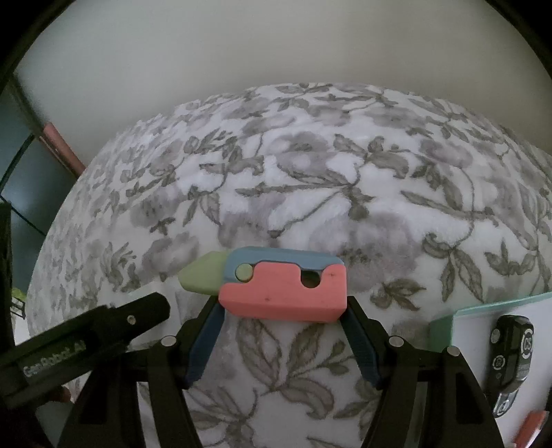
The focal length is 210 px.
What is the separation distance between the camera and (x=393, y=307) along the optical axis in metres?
0.112

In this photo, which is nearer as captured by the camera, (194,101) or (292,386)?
(292,386)

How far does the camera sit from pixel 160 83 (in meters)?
0.353

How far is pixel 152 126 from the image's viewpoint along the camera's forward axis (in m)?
0.367

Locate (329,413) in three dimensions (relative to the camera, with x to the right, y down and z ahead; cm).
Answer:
(2.9, 9.9, 9.1)

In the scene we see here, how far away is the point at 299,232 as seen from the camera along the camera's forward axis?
5.83 inches

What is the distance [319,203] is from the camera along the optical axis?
0.476 ft

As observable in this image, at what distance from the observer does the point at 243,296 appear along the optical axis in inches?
4.27

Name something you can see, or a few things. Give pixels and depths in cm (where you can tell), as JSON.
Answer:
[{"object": "white tray", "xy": [449, 321], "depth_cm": 7.5}, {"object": "blanket", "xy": [345, 172], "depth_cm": 16.4}, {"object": "glossy black key fob", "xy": [511, 358]}, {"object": "toy", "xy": [286, 286], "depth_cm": 11.1}]

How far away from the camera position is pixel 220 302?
109mm

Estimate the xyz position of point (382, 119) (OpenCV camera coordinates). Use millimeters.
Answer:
(118, -143, 194)

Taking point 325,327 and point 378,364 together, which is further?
point 325,327

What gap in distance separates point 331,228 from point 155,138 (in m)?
0.373

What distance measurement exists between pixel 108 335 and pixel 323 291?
10.9 cm

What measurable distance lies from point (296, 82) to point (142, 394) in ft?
1.579

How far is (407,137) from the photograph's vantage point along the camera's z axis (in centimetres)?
17.2

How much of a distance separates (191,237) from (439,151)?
252 millimetres

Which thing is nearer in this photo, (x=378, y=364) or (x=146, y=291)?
(x=378, y=364)
